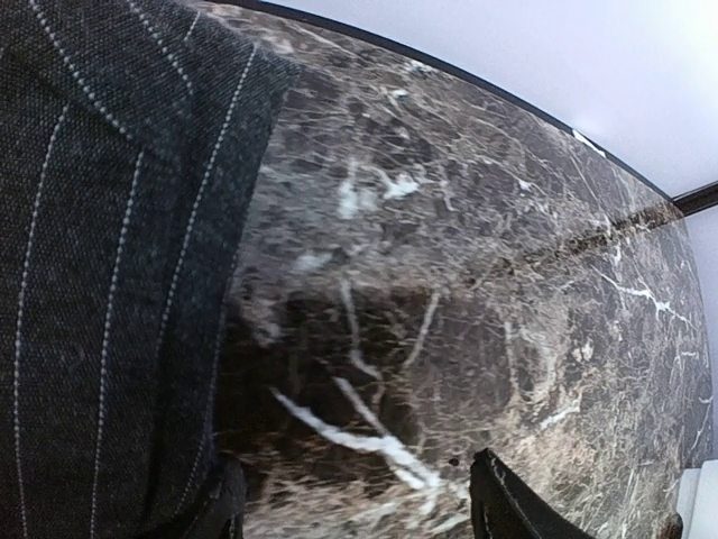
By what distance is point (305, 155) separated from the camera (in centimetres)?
14.4

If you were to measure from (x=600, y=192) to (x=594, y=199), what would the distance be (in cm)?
2.1

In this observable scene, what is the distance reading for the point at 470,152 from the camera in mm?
194

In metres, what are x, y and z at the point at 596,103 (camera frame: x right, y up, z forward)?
(0.225, 0.152, 0.278)

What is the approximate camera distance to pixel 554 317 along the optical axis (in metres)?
0.195

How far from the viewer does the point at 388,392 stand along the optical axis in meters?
0.136

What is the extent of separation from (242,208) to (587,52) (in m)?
0.274

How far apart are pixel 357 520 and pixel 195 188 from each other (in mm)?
122

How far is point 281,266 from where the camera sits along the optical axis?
0.423 ft

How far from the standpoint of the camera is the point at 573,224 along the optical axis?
231mm

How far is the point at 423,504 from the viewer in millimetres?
130

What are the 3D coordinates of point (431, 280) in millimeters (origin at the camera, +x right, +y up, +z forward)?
(34, -4, 158)

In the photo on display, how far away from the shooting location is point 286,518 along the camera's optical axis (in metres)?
0.107

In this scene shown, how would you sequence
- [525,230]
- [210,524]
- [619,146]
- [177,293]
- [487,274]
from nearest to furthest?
[210,524] → [177,293] → [487,274] → [525,230] → [619,146]

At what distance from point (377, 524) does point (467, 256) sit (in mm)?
120

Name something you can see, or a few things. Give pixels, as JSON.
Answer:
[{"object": "charcoal shirt", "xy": [90, 281]}]

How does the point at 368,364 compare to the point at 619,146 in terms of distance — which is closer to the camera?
the point at 368,364

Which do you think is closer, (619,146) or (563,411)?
(563,411)
